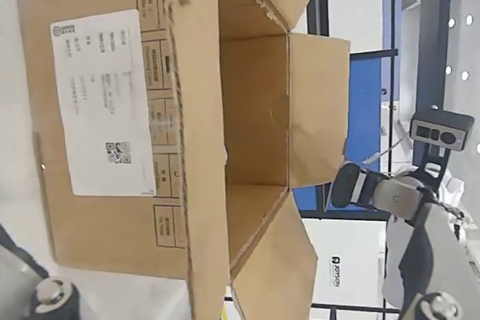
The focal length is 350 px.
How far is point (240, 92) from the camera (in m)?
0.473
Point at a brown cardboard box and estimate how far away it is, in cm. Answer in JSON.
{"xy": [264, 106], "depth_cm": 47.1}
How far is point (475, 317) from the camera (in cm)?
8.4
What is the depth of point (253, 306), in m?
0.293
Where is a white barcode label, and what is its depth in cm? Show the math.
Pixel: (99, 52)
Edges: (93, 15), (113, 195)
Size in pixels = √((113 - 93)² + (195 - 15)²) = 181 px
True size ≈ 12.8 cm
Depth = focal length × true size / size in pixels = 350 × 12.8 / 181 = 24.8 cm
